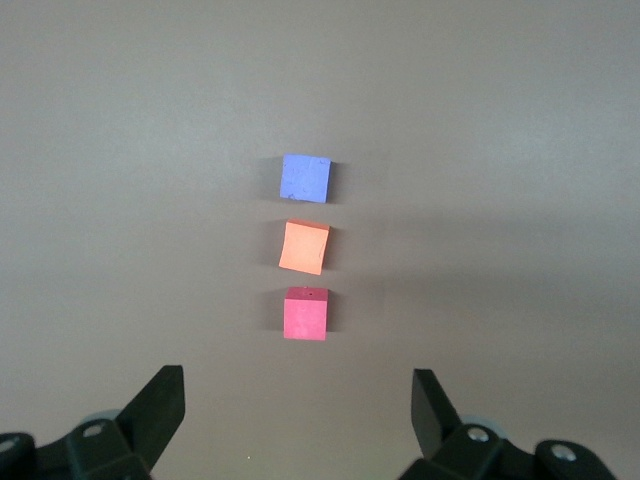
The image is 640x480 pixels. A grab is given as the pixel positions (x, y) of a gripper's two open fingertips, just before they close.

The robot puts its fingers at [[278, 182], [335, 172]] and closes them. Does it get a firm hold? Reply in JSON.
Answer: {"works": true}

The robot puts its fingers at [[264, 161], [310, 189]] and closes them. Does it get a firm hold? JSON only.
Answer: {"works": false, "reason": "finger_hits_object"}

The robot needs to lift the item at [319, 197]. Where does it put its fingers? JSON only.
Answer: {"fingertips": [[277, 174], [336, 182]]}

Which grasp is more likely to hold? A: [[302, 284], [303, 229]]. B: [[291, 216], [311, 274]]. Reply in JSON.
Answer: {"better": "B", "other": "finger_hits_object"}

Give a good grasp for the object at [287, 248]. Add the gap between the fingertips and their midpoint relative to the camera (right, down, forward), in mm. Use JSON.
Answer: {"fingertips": [[279, 239], [331, 250]], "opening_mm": 77, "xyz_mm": [-26, 1, 559]}

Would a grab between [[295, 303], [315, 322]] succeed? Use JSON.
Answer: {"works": false, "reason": "too_narrow"}

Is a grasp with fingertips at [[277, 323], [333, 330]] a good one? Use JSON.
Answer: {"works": true}

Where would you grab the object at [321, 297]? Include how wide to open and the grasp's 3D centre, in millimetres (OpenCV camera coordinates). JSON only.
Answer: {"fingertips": [[279, 310], [333, 313]], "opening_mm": 80, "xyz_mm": [-25, 100, 577]}

